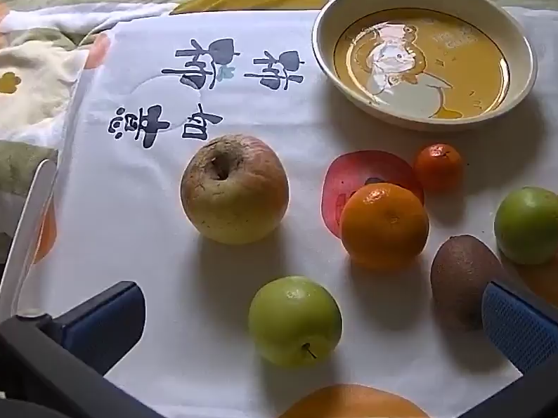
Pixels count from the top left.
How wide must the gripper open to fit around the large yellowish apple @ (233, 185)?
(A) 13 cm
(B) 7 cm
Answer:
(B) 7 cm
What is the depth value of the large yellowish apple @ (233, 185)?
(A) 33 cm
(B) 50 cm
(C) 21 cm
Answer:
(A) 33 cm
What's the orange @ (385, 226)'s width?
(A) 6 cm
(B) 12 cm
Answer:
(A) 6 cm
